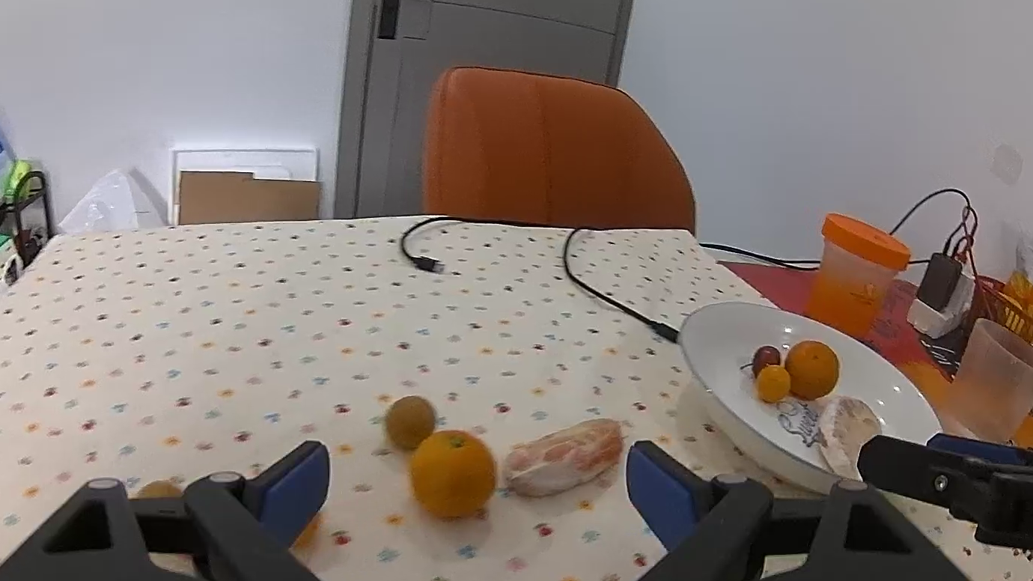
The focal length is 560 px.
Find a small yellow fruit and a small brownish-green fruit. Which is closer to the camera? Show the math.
Small yellow fruit: at (773, 383), depth ≈ 33.3 cm
Small brownish-green fruit: at (410, 422), depth ≈ 26.6 cm
Comparison: 26.6 < 33.3
Answer: small brownish-green fruit
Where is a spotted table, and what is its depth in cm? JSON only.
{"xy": [188, 342], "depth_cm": 32.0}
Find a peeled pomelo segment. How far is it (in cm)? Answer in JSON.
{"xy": [564, 456], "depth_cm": 25.4}
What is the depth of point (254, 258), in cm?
43.6
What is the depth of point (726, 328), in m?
0.38
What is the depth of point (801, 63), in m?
0.98
